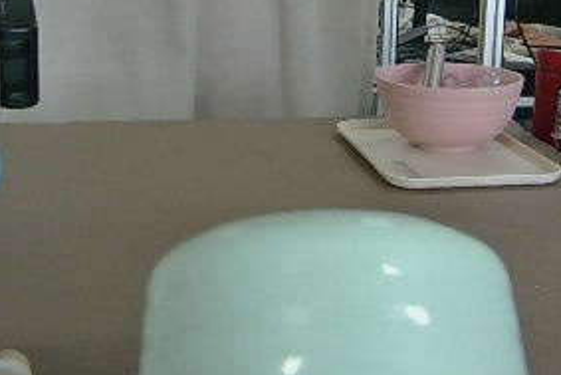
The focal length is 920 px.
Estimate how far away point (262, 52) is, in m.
1.986
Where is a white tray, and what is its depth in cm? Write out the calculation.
Position in the image: (498, 163)
Edges: (355, 149), (559, 172)
Span in the image = sqrt((559 - 355)^2 + (172 - 149)^2) = 205 px
Physical span: about 25.2 cm
Depth = focal length * physical span / span in the image = 920 * 25.2 / 205 = 113.1 cm
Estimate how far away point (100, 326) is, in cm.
71.2
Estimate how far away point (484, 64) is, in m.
1.398
